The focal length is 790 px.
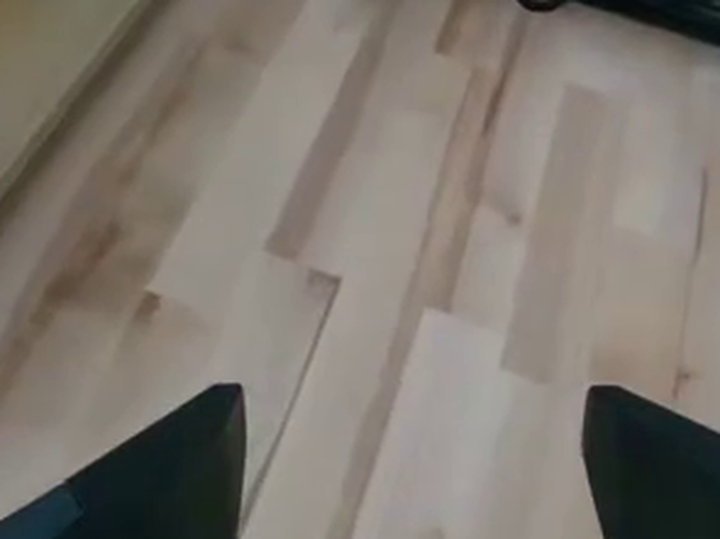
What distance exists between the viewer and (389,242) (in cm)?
43.1

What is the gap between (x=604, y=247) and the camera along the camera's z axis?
451mm

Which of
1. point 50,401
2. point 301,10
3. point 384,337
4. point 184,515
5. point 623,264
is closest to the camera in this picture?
point 184,515

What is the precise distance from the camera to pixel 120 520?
66 millimetres

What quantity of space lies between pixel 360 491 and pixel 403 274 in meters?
0.12

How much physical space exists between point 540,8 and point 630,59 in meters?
0.07

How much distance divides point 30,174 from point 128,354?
123 millimetres

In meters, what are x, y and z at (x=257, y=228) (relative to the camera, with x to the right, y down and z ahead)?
(-0.055, -0.022, 0.424)

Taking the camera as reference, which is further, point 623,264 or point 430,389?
point 623,264

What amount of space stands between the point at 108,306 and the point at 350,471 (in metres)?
0.14

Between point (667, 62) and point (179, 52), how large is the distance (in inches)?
13.00

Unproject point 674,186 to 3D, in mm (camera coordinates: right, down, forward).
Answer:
(192, -50, 486)

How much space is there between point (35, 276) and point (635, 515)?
35.6 cm

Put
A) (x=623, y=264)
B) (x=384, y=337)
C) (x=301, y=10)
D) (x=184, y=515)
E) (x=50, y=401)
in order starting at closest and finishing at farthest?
(x=184, y=515), (x=50, y=401), (x=384, y=337), (x=623, y=264), (x=301, y=10)

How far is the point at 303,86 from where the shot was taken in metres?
0.49

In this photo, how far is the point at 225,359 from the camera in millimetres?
380

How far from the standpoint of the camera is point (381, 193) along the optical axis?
0.45 metres

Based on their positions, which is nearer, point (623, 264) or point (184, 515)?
point (184, 515)

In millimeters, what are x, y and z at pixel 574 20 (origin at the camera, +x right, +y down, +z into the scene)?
(151, -175, 560)

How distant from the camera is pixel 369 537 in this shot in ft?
1.13

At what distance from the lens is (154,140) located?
0.45 metres

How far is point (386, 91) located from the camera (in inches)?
19.45

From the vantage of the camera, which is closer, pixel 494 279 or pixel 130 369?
pixel 130 369
